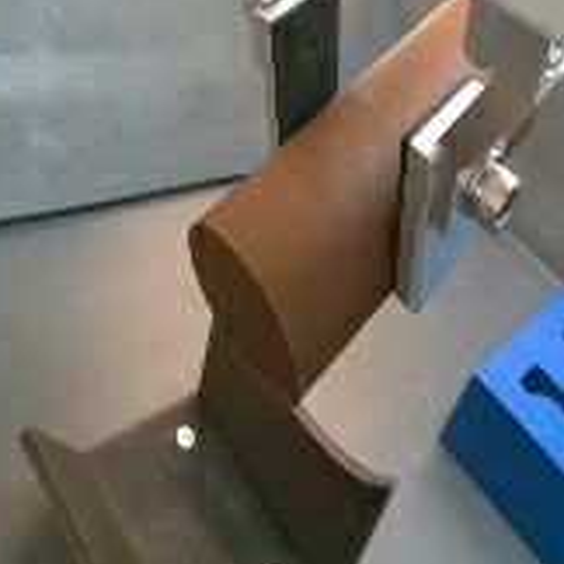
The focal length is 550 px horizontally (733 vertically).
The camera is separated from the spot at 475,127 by 0.113 metres.
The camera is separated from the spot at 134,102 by 0.432 metres.
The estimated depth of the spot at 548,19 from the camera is 0.069 metres.
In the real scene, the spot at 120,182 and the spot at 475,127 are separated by 0.346 metres, point to point.
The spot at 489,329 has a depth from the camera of 0.467 metres.
